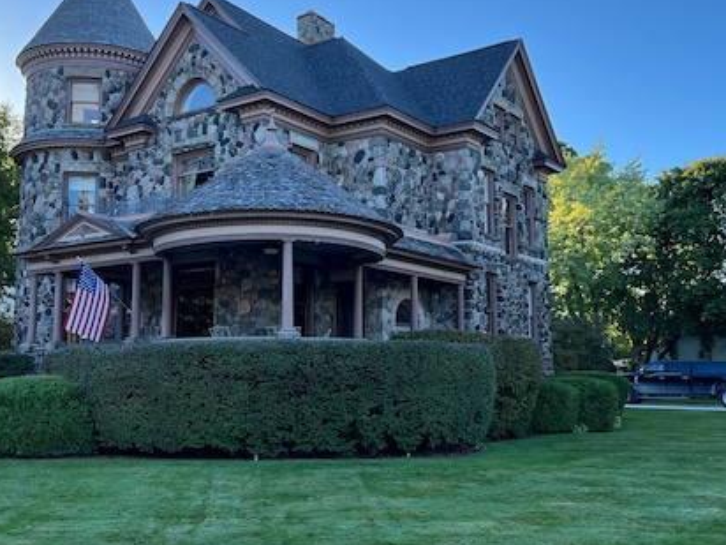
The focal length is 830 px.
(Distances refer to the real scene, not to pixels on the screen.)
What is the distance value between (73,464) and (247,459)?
101 inches

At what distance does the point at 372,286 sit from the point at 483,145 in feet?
21.7

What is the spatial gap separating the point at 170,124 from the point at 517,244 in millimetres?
11726

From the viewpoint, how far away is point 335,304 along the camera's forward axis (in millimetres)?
20600

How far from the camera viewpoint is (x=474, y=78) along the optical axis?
85.9ft

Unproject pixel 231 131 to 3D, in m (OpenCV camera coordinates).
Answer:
(-3.38, -3.63, 21.02)

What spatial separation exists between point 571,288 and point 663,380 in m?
10.4

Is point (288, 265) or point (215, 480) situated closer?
point (215, 480)

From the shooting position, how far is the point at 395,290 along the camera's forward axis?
21.6m

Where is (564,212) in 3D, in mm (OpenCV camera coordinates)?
(10107, -3033, 42107)

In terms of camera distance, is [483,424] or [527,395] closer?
[483,424]

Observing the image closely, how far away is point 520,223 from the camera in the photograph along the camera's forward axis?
27760 millimetres

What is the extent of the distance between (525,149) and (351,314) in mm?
10789

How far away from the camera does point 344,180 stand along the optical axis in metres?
22.6

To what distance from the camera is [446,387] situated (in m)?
13.5

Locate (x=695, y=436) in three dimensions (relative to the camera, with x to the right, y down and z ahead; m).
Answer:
(6.69, 3.29, 17.24)

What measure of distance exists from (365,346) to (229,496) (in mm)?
4461

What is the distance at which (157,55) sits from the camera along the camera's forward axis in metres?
22.5

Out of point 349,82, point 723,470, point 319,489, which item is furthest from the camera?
point 349,82

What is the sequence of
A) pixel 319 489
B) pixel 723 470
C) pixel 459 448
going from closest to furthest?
1. pixel 319 489
2. pixel 723 470
3. pixel 459 448

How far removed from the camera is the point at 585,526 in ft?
24.7

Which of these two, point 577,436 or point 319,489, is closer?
point 319,489

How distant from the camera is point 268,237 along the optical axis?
15520 mm
